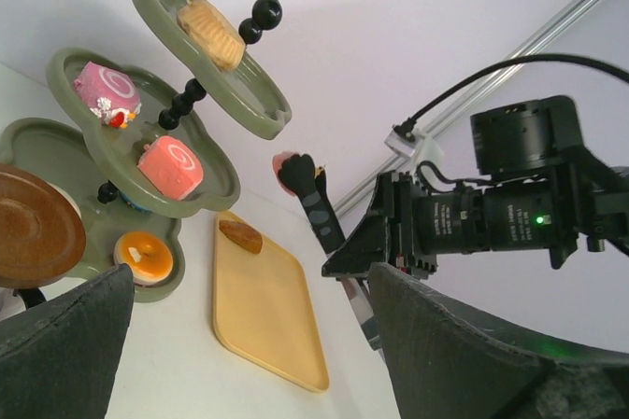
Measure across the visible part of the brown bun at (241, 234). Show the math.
Actual span ≈ 9.2 cm
Opposite edges: (219, 219), (261, 247)
Apparent span = √((261 - 219)² + (247 - 219)²) = 50 px
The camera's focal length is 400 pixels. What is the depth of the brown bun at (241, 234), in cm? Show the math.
Distance from the camera = focal length · actual span / apparent span = 400 · 9.2 / 50 = 73.6 cm
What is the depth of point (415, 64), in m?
0.811
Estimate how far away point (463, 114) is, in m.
0.932
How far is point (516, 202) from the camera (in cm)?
32.0
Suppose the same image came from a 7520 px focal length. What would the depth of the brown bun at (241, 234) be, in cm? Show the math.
Distance from the camera = focal length · actual span / apparent span = 7520 · 9.2 / 50 = 1383.7 cm
